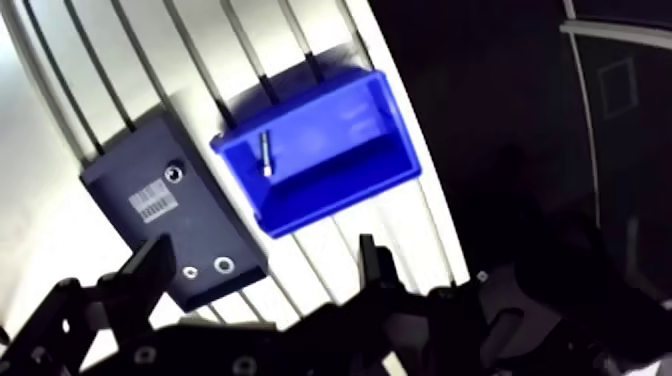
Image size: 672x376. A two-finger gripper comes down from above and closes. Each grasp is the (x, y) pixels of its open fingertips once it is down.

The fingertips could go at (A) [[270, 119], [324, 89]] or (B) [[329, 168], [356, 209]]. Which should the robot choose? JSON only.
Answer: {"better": "B", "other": "too_narrow"}

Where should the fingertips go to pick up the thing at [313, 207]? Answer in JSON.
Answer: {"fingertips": [[328, 164], [353, 213]]}

